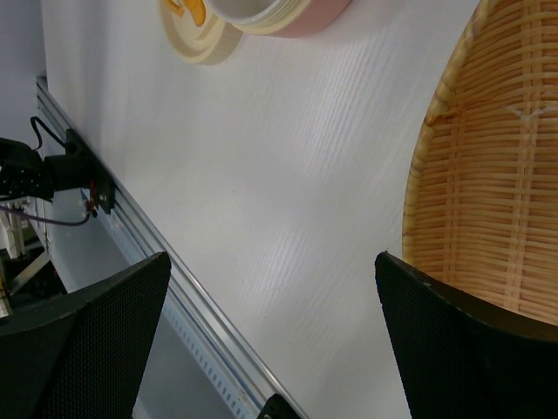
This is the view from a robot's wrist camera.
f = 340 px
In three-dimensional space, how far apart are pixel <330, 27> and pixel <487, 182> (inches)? Around 5.7 in, point to point.
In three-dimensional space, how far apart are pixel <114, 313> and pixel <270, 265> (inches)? Around 9.5 in, point to point.
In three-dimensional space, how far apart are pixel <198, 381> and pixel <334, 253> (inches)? Around 14.0 in, point to point.
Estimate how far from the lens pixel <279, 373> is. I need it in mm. Around 365 mm.
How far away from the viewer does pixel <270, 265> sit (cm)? I'd say 33.4 cm.
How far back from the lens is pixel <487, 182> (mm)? It's roughly 177 mm from the lens.
